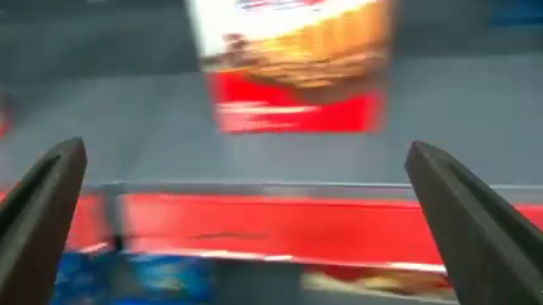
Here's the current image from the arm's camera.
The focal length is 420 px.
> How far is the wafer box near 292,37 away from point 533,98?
~16.8 centimetres
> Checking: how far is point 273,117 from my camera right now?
~29.9 centimetres
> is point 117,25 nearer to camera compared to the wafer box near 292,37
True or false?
False
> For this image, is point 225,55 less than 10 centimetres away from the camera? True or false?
False
